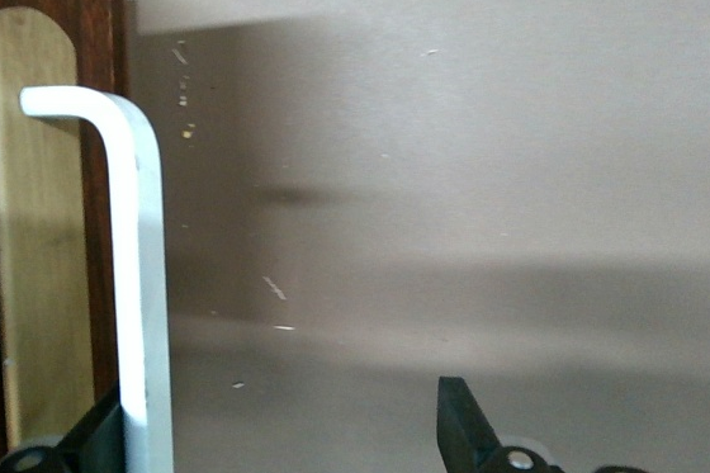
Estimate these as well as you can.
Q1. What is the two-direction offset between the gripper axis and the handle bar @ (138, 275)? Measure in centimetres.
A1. left by 3.7, up by 4.7

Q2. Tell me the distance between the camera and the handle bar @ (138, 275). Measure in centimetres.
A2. 12.5

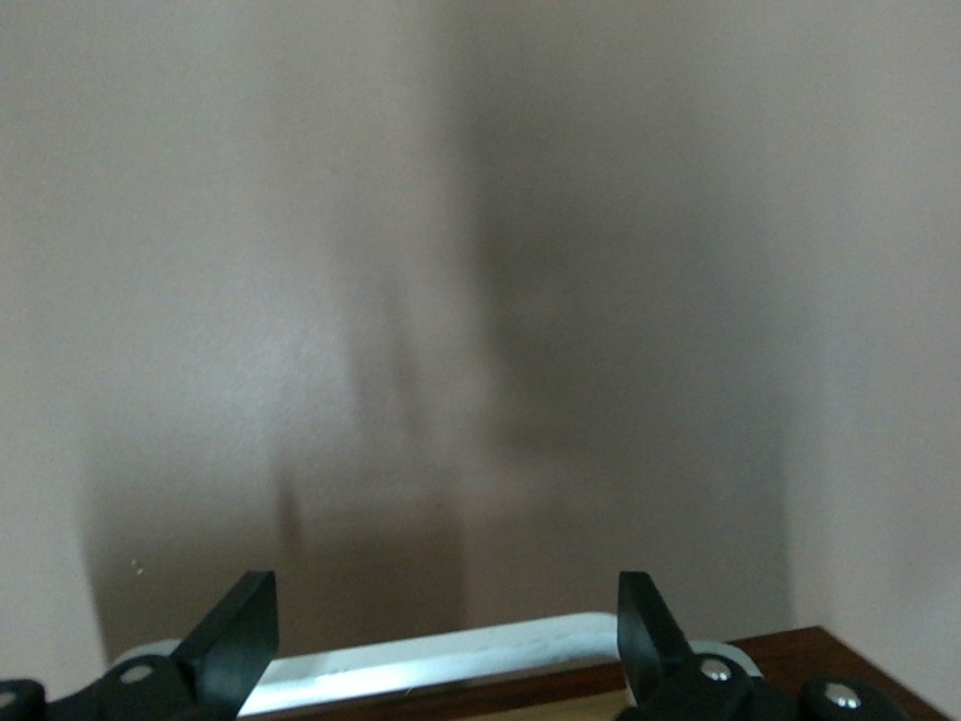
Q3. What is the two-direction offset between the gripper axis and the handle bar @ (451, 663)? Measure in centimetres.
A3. right by 0.1, down by 2.2

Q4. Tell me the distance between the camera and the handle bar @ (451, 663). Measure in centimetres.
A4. 16.5

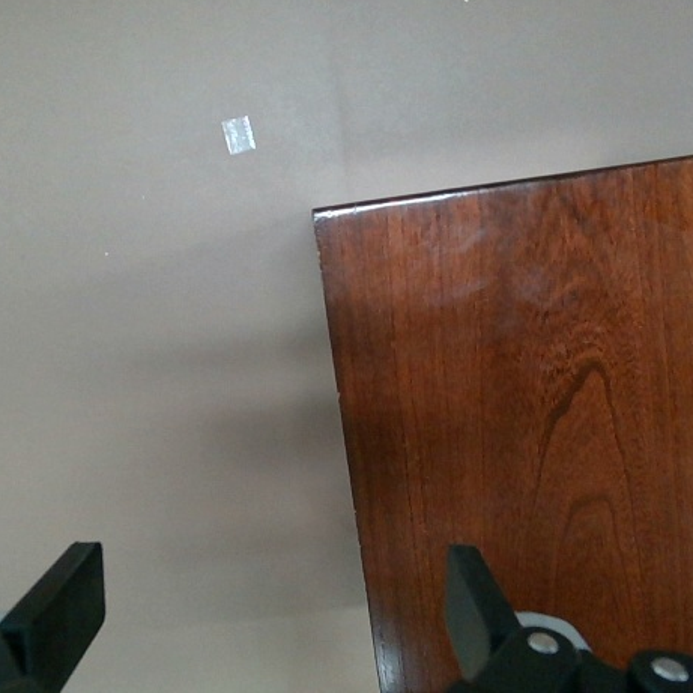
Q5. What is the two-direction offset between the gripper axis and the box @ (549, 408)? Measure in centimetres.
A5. right by 15.6, up by 0.2

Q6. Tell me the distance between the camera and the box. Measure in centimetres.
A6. 36.0

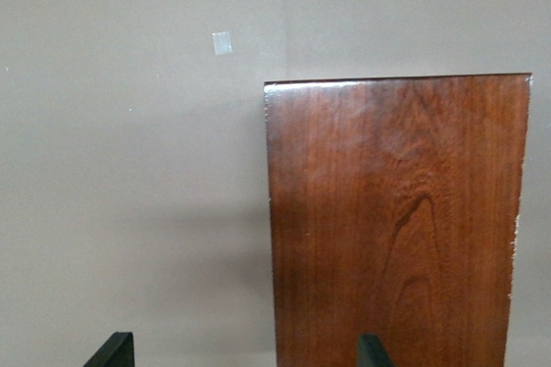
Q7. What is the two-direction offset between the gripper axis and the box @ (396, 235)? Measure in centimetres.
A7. right by 13.9, up by 0.6

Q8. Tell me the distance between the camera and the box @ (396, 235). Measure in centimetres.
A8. 38.9

